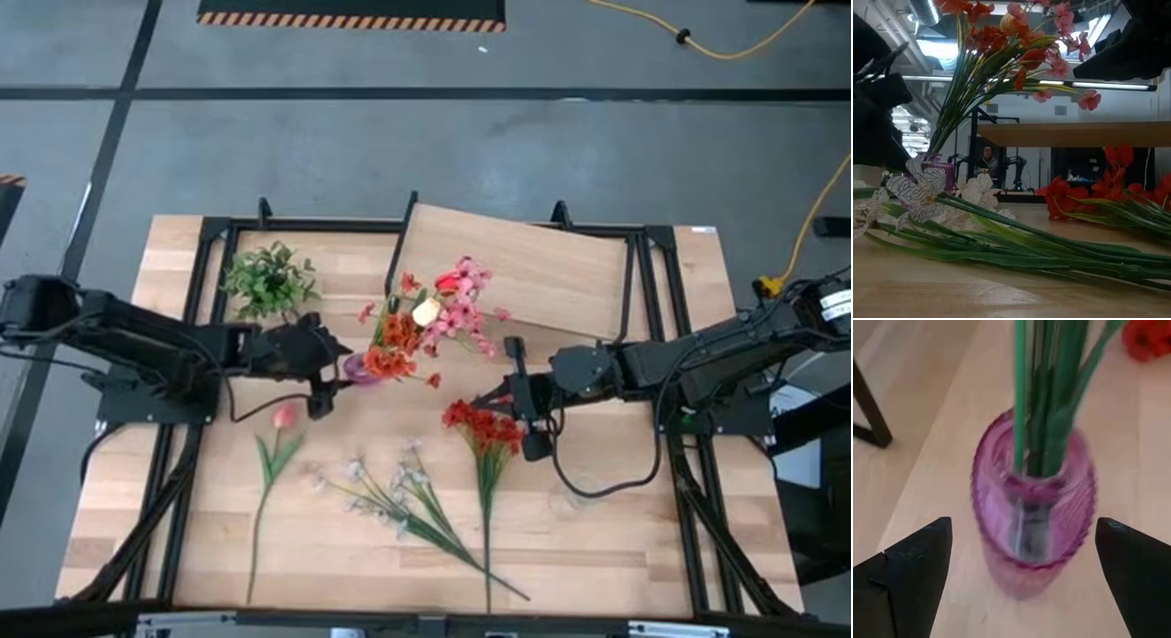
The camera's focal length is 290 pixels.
quick check: the spot at pixel (1020,522) or the spot at pixel (959,447) closer to cam?
a. the spot at pixel (1020,522)
b. the spot at pixel (959,447)
a. the spot at pixel (1020,522)
How much distance lies between the spot at pixel (959,447) and the spot at pixel (915,472), point to point?
a. 0.6in
b. 2.9in
c. 1.3in
d. 0.3in
c. 1.3in
Can you tell how far the spot at pixel (895,596) is from the camera?
a. 3.6in
b. 2.4in
b. 2.4in
Need to know if the spot at pixel (1132,538) is further from the camera than the spot at pixel (855,485).
a. Yes
b. No
b. No
How far is the spot at pixel (915,472) from me, looking through this camera?
a. 7.2in
b. 11.8in
a. 7.2in
